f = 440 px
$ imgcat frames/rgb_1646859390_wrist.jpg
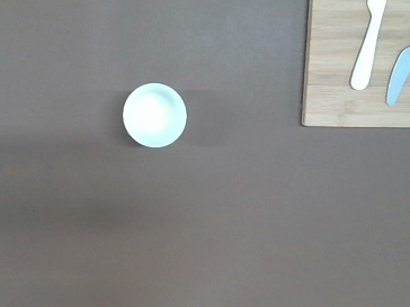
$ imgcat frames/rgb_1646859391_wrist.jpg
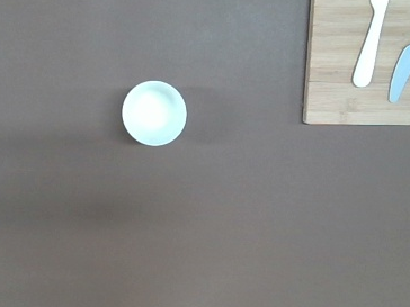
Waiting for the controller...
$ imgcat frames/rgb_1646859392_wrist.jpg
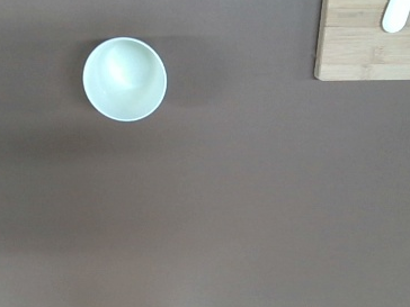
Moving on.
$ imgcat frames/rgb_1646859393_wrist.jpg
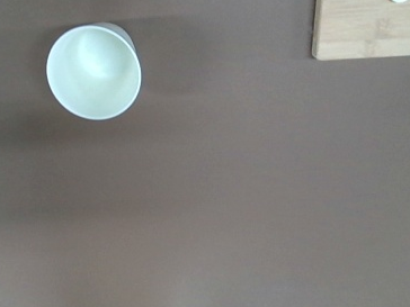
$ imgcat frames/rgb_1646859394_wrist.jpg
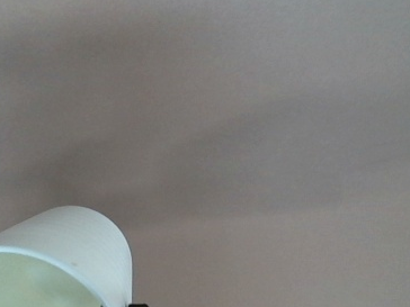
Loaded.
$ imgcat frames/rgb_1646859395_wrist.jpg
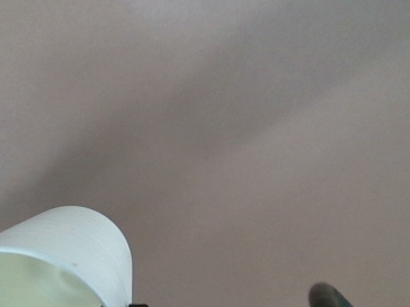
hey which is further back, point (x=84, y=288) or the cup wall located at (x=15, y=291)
point (x=84, y=288)
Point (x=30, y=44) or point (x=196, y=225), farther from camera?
point (x=196, y=225)
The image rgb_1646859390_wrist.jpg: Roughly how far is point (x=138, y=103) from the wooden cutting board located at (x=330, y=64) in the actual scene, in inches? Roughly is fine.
around 10 inches
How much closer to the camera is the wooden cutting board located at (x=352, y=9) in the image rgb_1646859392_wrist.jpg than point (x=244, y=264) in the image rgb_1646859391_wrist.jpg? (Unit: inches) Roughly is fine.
7 inches
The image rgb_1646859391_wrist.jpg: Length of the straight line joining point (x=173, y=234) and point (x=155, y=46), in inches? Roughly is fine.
around 10 inches
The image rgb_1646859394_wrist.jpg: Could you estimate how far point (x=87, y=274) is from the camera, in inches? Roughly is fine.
around 5 inches
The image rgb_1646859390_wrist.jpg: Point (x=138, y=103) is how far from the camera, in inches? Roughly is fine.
around 22 inches
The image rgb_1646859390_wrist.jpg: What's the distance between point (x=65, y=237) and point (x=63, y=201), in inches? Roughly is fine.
around 2 inches
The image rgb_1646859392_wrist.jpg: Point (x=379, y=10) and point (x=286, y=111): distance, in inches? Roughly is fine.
around 5 inches
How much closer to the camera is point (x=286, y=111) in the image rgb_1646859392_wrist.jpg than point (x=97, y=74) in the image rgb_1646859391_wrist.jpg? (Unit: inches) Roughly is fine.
3 inches
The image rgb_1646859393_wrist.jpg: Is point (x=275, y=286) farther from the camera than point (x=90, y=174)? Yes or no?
yes
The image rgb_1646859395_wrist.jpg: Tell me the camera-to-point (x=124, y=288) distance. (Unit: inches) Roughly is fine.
around 6 inches
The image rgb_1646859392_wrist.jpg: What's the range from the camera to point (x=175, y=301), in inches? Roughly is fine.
around 23 inches
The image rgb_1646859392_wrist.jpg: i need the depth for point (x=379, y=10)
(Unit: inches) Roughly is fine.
around 18 inches
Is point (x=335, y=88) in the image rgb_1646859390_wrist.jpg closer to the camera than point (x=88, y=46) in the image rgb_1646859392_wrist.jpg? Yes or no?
no
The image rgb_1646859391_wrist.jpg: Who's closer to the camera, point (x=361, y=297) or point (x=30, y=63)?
point (x=30, y=63)
